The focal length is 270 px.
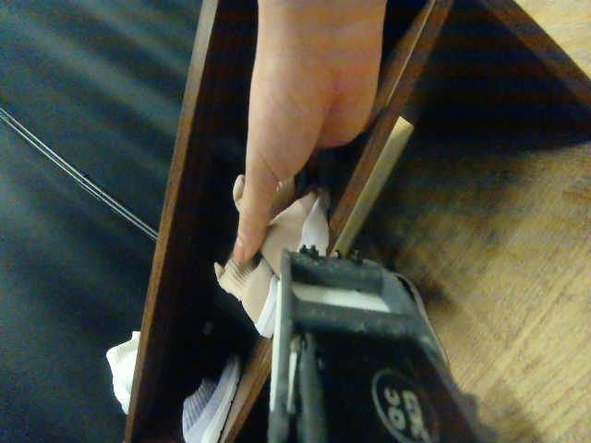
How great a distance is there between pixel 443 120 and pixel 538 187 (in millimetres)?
158

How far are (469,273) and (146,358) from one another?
0.990ft

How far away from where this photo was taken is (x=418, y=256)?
11.01 inches

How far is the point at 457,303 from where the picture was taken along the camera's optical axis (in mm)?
210

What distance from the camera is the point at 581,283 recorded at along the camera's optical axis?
0.137m

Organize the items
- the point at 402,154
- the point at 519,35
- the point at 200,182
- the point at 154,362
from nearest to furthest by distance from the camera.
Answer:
the point at 519,35, the point at 200,182, the point at 154,362, the point at 402,154

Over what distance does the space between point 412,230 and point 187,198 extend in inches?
9.61

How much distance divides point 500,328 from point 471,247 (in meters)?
0.064

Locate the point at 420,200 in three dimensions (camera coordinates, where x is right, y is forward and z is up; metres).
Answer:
(0.168, 0.316, 0.000)

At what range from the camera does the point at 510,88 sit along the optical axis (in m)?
0.179

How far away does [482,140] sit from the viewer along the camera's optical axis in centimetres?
25.7

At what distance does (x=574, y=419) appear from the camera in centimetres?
11.3

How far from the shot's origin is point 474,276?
0.204 meters

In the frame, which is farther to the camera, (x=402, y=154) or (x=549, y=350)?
(x=402, y=154)

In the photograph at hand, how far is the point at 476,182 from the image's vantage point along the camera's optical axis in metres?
0.240

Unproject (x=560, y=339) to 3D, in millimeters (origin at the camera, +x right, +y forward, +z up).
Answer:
(145, 136, -70)

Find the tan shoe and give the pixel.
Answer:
(278,254)
